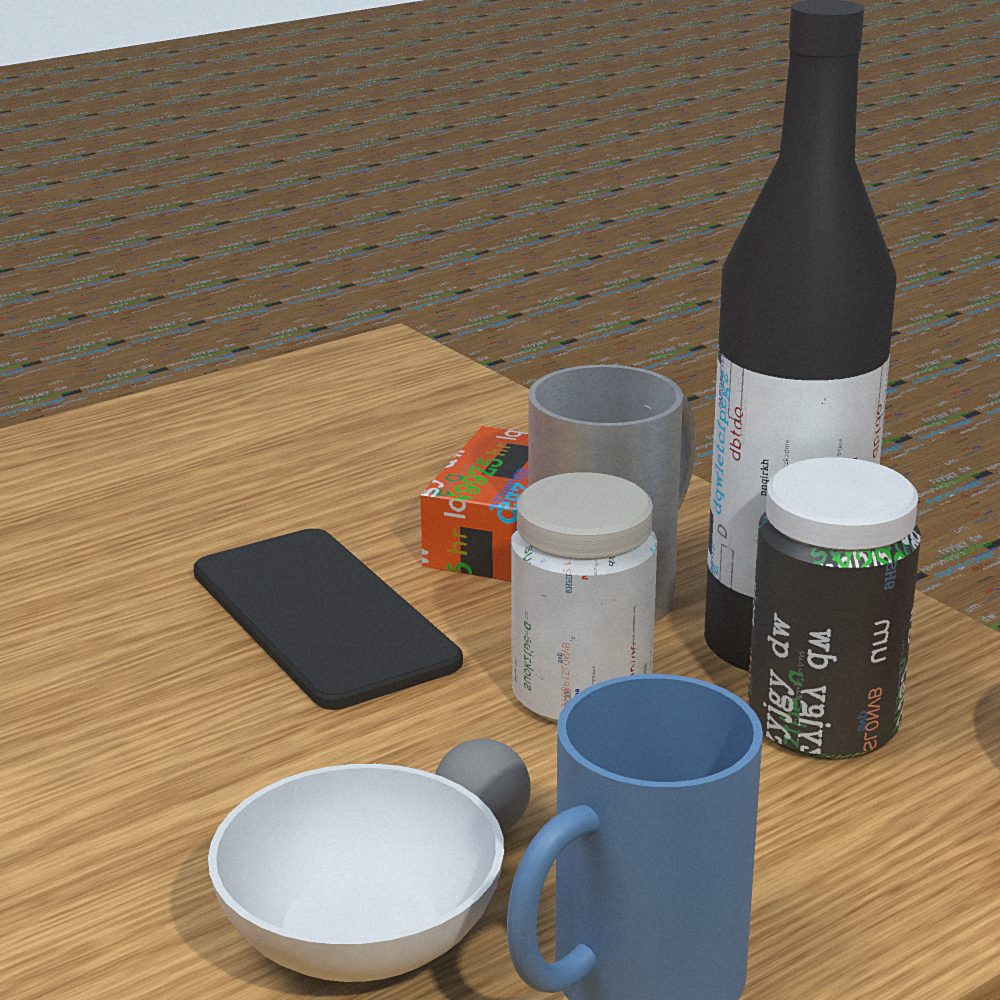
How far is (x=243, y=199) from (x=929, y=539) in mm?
1999

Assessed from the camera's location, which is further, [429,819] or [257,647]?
[257,647]

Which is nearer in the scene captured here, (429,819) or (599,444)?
(429,819)

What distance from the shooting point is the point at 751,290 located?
0.81 metres

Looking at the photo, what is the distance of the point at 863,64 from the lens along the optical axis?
521.8 cm

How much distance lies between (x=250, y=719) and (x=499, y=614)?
146 millimetres

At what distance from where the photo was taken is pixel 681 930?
64.9 cm

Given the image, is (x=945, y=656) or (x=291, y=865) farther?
(x=945, y=656)

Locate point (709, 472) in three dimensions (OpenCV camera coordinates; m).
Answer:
(0.321, -0.042, 2.899)

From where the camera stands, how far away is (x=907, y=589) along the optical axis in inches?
31.17

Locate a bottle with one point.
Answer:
(797, 316)

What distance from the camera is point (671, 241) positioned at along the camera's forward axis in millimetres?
3878

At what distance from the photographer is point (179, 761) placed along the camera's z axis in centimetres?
82.3

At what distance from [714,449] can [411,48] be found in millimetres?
4738

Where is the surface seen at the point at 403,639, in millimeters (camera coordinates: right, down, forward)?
(-46, 66, 898)

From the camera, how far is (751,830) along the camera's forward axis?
65.3cm

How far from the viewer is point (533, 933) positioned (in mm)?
631

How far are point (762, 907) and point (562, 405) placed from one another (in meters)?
0.30

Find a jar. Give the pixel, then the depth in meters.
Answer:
(833, 606), 0.782 meters
